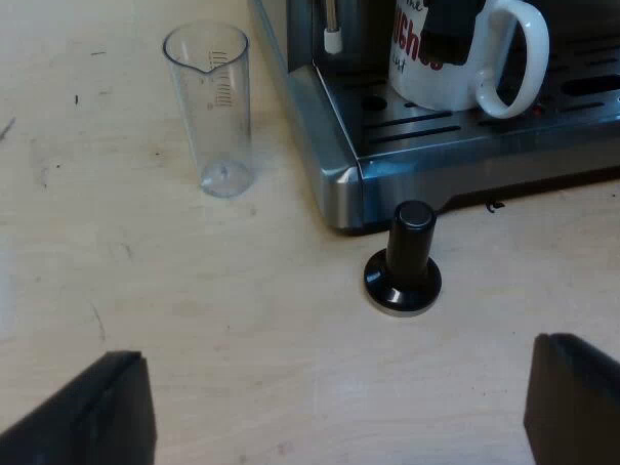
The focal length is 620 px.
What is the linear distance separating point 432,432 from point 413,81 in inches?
9.05

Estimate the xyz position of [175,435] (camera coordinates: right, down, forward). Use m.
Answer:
(-0.072, 0.109, 0.333)

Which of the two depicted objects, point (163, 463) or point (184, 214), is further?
point (184, 214)

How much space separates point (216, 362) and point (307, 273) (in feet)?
0.28

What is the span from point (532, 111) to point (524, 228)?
0.08m

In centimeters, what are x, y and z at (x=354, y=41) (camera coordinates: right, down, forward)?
(3.2, -13.7, 45.1)

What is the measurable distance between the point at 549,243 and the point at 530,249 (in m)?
0.02

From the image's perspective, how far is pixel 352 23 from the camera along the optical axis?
0.44 m

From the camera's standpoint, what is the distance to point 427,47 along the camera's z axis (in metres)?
0.25

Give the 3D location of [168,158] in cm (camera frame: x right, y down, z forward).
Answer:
(-10.8, -5.7, 48.1)

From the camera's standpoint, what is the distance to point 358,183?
1.297ft

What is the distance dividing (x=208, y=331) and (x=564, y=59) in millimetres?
334

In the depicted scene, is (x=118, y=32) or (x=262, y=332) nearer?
(x=262, y=332)

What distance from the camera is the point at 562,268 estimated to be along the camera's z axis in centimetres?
41.3

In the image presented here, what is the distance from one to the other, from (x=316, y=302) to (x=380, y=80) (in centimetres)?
17.5

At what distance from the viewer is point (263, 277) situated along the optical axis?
0.41m

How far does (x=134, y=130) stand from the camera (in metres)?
0.50

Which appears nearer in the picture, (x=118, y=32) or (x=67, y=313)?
(x=67, y=313)

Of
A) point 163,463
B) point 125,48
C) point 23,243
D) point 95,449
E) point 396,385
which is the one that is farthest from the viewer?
point 125,48

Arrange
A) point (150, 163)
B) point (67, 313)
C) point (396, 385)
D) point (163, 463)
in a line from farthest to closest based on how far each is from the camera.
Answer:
point (150, 163)
point (67, 313)
point (396, 385)
point (163, 463)

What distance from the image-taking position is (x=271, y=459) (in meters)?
0.33

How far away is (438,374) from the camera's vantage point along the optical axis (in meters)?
0.36

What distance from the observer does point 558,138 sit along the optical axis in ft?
1.39
